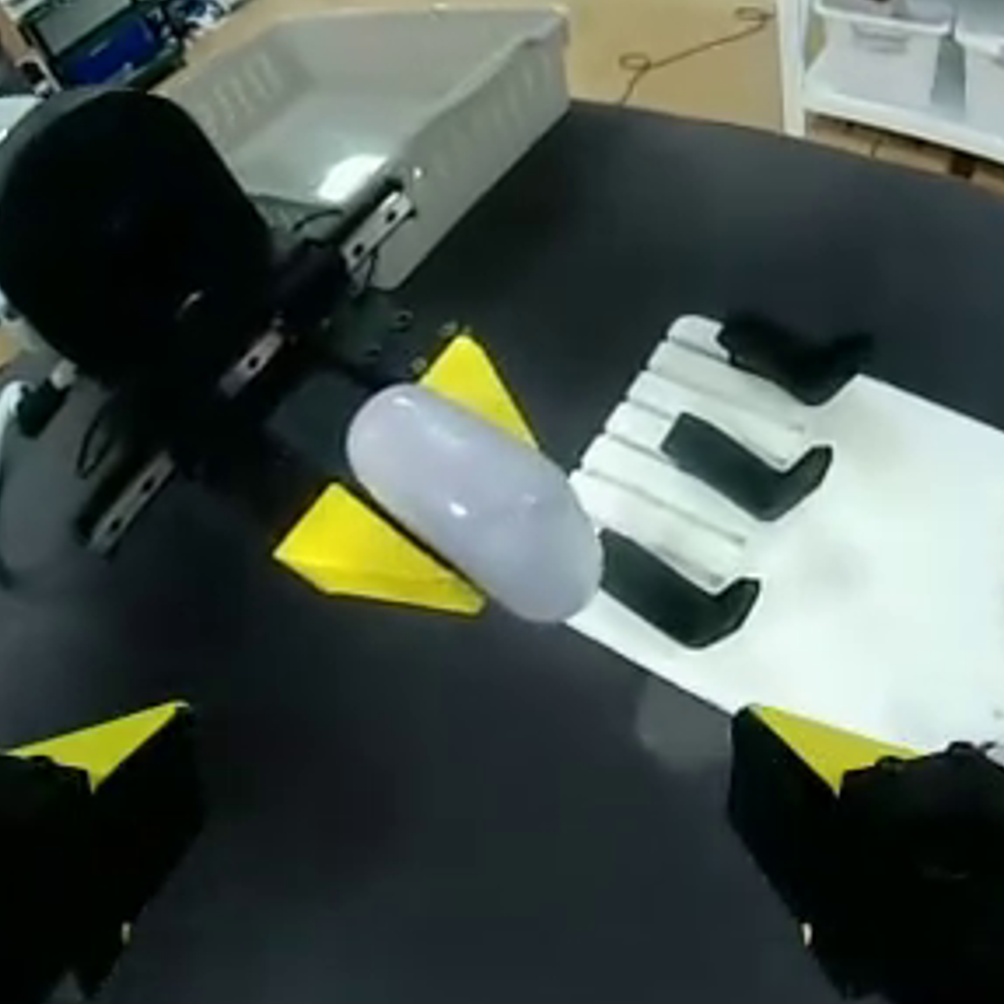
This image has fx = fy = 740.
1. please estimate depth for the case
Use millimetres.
roughly 122 mm
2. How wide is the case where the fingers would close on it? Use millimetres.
roughly 25 mm
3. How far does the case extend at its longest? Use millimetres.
roughly 55 mm
